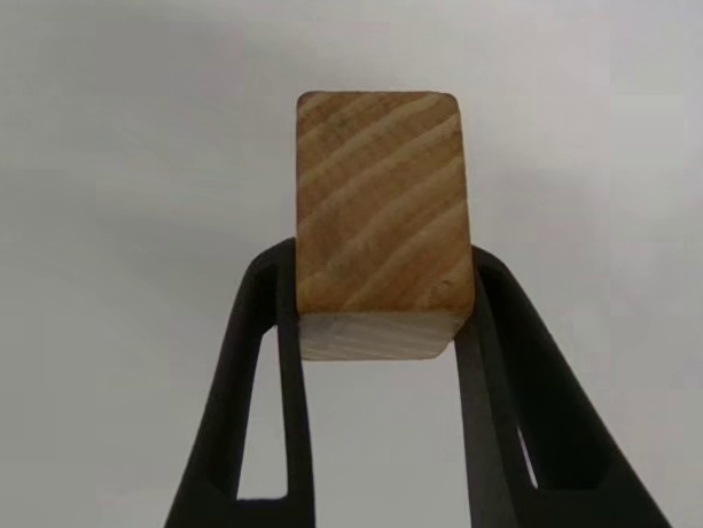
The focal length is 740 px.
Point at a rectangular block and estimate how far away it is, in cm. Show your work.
Pixel: (385, 263)
Endpoints: (297, 226), (468, 226)
Size in the image = 468 - 297 = 171 px
Real size ≈ 2.6 cm
Depth = focal length * real size / size in the image = 740 * 2.6 / 171 = 11.3 cm
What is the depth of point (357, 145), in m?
0.115
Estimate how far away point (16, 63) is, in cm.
20.0
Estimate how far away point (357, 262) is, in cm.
11.0
